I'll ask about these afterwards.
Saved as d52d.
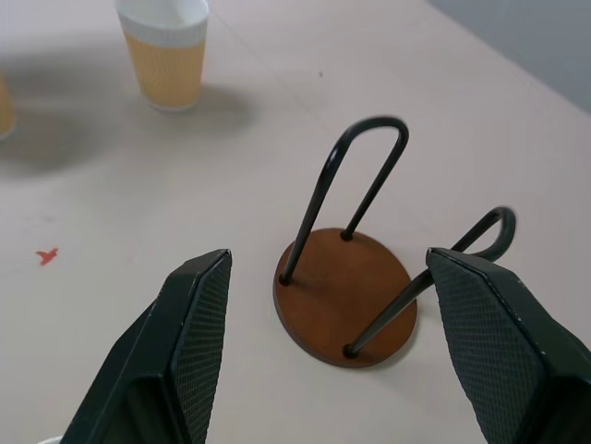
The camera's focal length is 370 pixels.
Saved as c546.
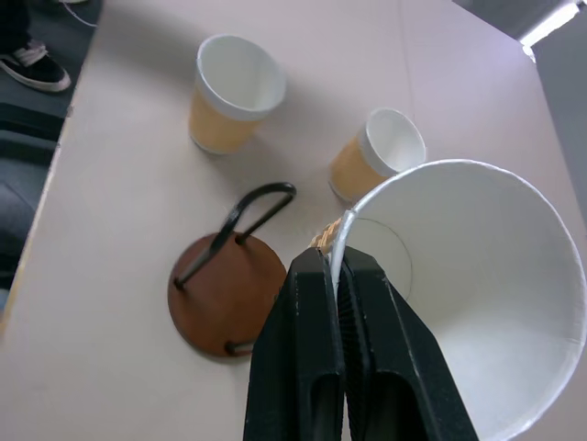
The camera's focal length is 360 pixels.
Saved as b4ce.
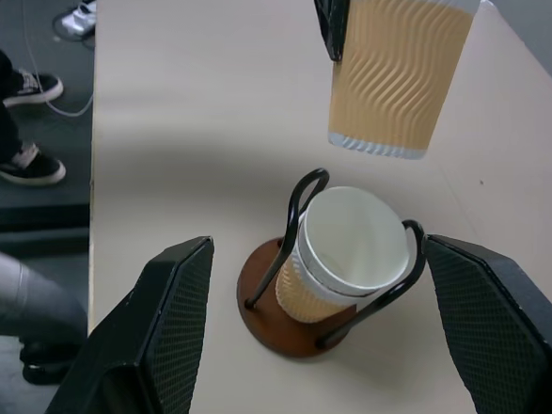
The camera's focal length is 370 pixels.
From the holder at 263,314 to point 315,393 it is 69 mm.
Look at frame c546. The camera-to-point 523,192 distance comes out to 95 mm.
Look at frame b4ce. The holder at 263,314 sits 286 mm from the camera.
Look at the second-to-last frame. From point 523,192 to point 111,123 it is 303 mm.
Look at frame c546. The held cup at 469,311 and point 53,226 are 265 mm apart.
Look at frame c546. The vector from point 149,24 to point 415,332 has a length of 392 mm.
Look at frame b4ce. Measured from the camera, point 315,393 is 274 mm away.
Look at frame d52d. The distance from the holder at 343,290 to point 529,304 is 186 mm.
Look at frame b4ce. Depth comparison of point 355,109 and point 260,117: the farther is point 260,117.
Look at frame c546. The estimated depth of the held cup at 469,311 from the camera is 126 mm.
